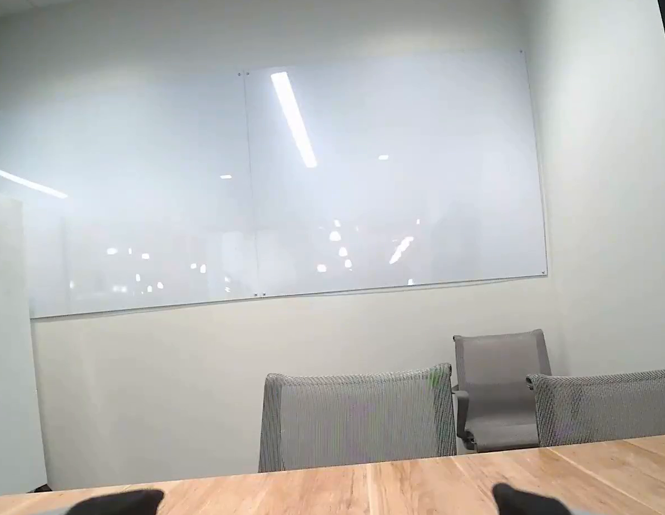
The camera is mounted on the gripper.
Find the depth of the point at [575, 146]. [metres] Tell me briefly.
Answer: 2.35 m or so.
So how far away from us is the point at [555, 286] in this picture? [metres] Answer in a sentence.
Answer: That's 2.65 m.
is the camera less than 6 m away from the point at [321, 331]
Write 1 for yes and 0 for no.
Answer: 1
